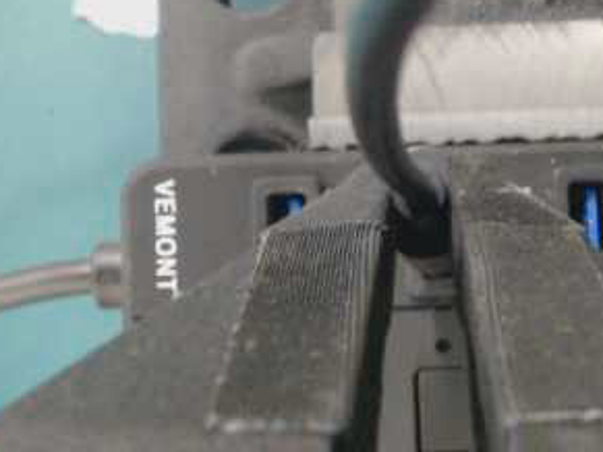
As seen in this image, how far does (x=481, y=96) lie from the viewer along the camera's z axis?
0.19m

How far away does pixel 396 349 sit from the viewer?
0.615 ft

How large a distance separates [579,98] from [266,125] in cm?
6.5

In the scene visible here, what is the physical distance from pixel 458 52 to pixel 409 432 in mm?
54

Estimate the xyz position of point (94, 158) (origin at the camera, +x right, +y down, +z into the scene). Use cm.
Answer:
(-3.8, -1.2, 25.0)

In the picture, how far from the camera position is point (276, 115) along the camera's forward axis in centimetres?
23.3

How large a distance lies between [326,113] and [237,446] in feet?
0.35

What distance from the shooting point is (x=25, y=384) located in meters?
0.25

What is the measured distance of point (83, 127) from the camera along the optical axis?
0.25 m

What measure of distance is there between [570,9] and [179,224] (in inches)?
2.50

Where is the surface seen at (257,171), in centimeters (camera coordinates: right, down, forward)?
(-0.6, -0.8, 18.9)

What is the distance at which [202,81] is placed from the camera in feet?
0.78

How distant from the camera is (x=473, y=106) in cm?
18.8

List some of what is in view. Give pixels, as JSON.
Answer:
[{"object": "USB", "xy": [421, 229]}]

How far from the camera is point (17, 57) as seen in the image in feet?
0.83
